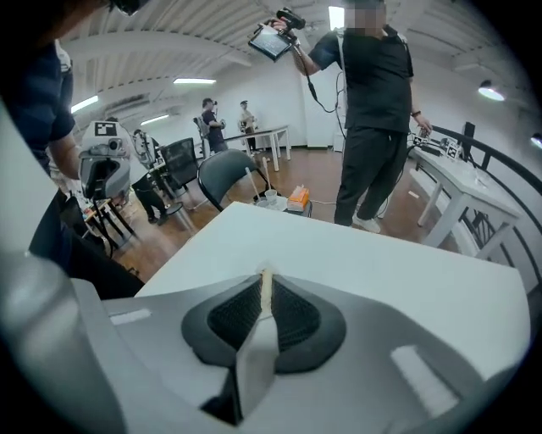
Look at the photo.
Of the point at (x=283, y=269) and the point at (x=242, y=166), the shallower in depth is the point at (x=283, y=269).
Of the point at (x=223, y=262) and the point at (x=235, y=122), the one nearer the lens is the point at (x=223, y=262).
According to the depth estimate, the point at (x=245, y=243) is 16.7 centimetres from the camera.
